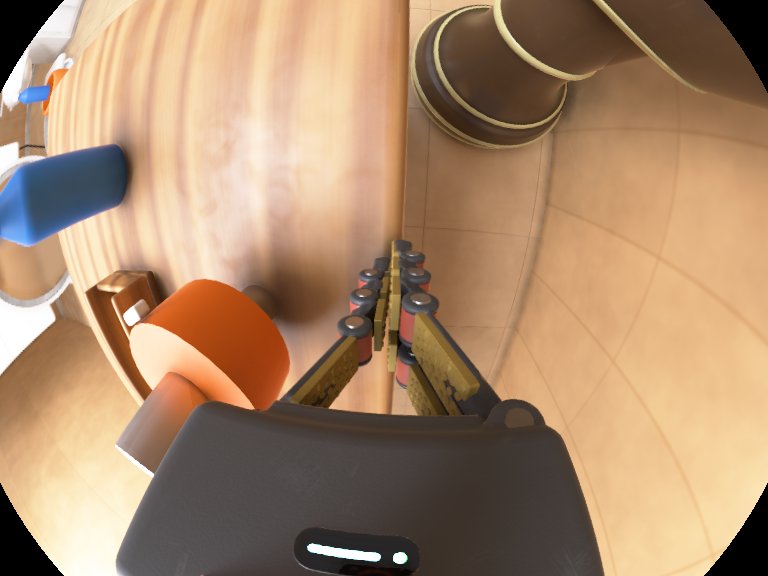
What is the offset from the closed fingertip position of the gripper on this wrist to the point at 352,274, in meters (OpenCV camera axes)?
(-0.028, -0.004, 0.019)

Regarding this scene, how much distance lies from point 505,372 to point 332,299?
4.213 ft

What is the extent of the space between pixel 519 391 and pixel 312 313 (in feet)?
3.792

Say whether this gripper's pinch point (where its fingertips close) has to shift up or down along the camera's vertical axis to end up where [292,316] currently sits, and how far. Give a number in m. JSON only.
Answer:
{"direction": "down", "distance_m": 0.029}

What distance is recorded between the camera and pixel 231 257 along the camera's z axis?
0.611ft

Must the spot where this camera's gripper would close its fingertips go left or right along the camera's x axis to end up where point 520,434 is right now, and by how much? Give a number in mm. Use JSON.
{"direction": "right", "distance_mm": 24}

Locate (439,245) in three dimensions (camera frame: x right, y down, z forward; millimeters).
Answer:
(218, -167, 994)

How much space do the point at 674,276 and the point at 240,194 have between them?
73.9cm

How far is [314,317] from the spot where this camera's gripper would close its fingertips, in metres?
0.079

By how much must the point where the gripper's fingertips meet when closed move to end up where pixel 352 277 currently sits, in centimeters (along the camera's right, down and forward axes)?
(-2.8, -0.2, 2.0)

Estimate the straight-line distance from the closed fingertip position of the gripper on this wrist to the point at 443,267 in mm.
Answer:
902

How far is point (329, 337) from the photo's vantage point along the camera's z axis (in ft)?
0.710

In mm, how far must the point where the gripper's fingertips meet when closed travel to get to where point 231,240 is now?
130

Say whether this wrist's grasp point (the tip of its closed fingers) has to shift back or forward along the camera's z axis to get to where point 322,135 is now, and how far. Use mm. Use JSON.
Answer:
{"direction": "back", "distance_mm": 26}

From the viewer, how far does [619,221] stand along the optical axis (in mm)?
477

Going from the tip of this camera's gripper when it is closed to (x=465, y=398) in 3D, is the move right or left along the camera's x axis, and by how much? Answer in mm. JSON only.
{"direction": "right", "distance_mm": 17}

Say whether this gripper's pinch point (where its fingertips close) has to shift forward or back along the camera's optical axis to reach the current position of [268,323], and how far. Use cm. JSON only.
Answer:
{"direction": "back", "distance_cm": 2.9}

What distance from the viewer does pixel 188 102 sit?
12.5 cm

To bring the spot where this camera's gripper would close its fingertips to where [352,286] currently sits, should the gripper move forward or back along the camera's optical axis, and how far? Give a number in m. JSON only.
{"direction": "forward", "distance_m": 0.023}

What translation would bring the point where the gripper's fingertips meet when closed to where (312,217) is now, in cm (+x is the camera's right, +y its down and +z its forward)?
(-5.4, -4.3, 0.0)
